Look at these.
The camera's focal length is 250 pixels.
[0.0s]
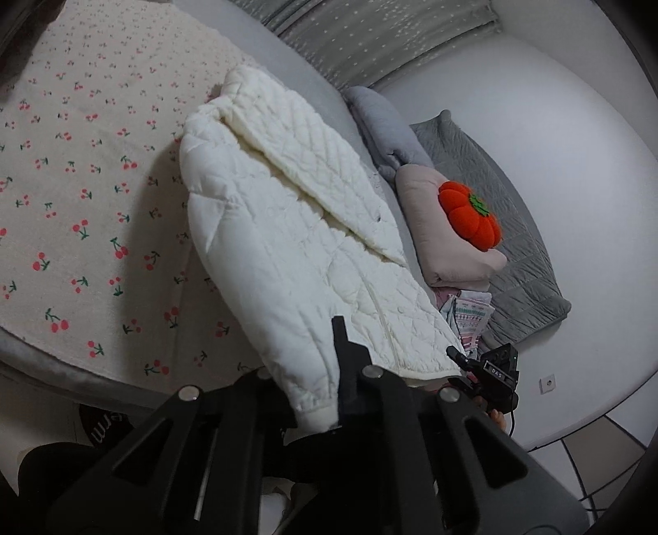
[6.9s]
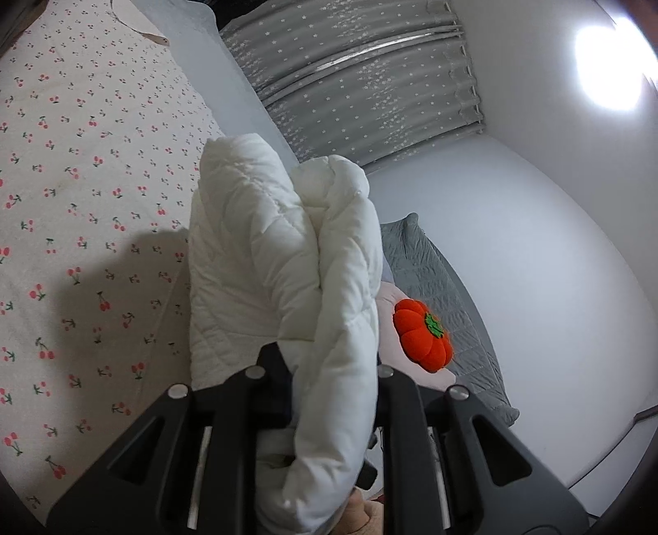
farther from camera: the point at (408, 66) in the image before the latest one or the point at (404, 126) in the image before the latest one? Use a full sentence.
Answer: Seen from the camera, of the point at (408, 66) in the image before the latest one and the point at (404, 126) in the image before the latest one the further one is the point at (408, 66) in the image before the latest one.
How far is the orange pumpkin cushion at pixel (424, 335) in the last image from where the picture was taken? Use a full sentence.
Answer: The picture puts the orange pumpkin cushion at pixel (424, 335) in the last image at a depth of 838 millimeters.
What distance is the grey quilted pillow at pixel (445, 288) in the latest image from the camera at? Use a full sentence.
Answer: Looking through the camera, the grey quilted pillow at pixel (445, 288) in the latest image is about 1362 millimeters away.
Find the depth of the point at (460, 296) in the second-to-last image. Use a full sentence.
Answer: The picture puts the point at (460, 296) in the second-to-last image at a depth of 750 millimeters.
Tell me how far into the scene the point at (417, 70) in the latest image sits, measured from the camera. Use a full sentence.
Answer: The scene depth at the point at (417, 70) in the latest image is 1587 millimeters.
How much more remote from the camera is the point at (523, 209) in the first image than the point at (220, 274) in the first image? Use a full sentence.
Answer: The point at (523, 209) in the first image sits deeper in the scene than the point at (220, 274) in the first image, by 890 millimeters.
